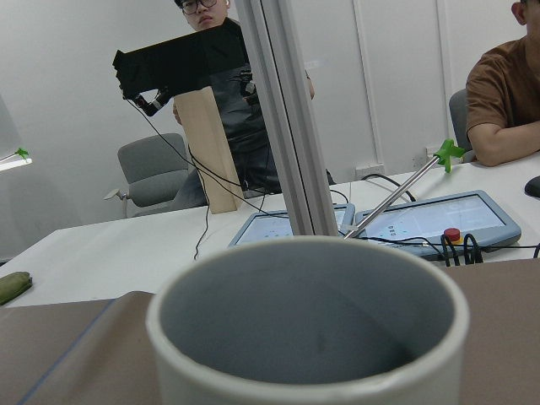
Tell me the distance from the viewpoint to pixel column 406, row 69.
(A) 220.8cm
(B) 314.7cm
A

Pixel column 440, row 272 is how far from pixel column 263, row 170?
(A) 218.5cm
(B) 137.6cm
B

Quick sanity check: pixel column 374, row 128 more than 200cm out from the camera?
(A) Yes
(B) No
A

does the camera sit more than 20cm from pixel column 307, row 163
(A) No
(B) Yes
B

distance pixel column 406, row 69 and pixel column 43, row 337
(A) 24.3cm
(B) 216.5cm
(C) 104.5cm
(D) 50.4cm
B

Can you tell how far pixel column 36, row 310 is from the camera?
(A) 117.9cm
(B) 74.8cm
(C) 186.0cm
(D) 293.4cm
B

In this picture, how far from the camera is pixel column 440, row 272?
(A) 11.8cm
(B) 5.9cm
A

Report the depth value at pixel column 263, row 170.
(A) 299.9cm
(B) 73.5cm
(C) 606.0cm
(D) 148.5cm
D

